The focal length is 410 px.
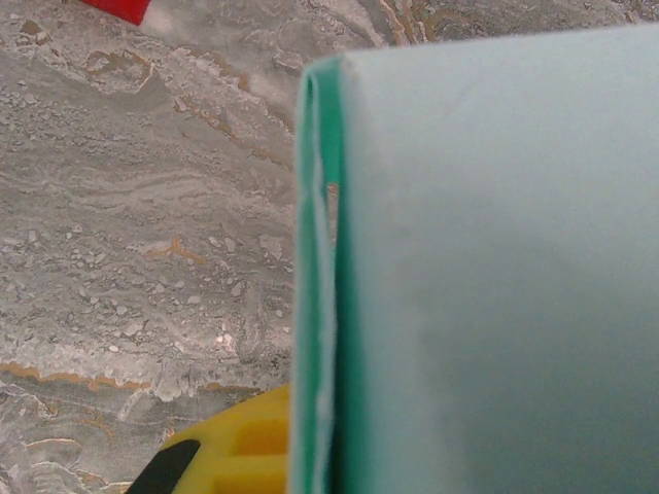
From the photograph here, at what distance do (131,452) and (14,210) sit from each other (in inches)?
3.64

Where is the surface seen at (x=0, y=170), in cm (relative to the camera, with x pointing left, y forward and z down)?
(11.3, 13.5, -2.6)

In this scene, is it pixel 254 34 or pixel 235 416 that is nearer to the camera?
pixel 235 416

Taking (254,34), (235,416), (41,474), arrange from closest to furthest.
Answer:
(235,416)
(41,474)
(254,34)

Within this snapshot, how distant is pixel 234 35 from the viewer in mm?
157

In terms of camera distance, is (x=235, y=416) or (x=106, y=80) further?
(x=106, y=80)

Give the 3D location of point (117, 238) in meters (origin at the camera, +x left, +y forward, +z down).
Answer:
(0.077, 0.143, -0.003)

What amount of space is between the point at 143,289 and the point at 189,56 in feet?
0.293

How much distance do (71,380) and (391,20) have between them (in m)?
0.188

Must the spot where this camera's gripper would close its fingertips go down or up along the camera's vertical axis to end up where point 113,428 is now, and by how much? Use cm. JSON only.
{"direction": "down", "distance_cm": 2.8}

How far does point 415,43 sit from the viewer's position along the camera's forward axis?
17.7 cm

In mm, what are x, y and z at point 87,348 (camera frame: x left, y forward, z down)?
(86, 139, 35)

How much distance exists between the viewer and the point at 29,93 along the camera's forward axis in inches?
5.45

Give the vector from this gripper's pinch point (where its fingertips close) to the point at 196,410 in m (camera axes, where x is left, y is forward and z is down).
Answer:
(0.052, 0.054, 0.024)

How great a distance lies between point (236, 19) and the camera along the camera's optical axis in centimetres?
15.8

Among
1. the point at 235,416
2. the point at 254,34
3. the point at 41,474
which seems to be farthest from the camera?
the point at 254,34

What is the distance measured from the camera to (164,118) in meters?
0.149

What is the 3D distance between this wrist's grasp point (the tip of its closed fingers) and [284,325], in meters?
0.067

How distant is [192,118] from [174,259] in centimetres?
5.3

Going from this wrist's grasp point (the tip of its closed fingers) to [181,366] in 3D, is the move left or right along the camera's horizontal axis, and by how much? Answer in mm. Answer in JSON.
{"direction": "left", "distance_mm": 57}

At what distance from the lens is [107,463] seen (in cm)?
13.8

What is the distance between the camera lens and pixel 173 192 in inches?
5.85

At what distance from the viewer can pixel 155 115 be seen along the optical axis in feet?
0.487

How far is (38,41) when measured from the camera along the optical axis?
0.140 metres

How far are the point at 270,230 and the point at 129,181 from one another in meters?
0.053

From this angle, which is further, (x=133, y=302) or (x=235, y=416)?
(x=133, y=302)

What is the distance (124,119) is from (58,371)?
0.298 feet
